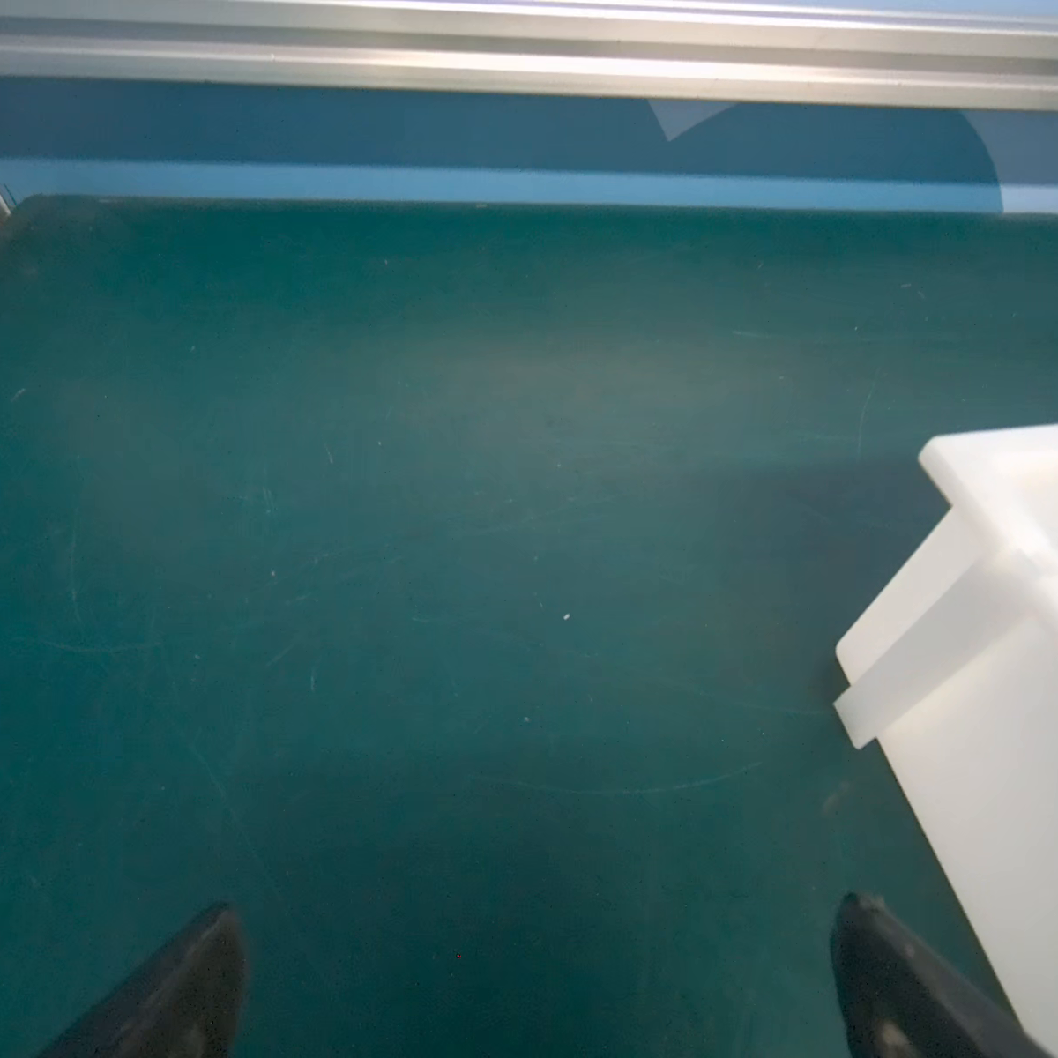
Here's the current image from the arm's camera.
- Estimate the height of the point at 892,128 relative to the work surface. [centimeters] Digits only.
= 3.7
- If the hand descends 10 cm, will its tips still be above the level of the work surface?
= No.
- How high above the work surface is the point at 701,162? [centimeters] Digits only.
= 2.0
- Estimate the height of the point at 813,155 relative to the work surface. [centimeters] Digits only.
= 2.5
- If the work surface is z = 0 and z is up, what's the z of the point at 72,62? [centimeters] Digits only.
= 6.9
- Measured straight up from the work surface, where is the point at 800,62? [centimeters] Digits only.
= 7.4
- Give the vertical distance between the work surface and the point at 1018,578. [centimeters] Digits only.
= 7.6
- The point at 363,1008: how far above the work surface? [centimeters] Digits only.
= 0.0
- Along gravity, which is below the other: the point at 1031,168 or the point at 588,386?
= point at 588,386
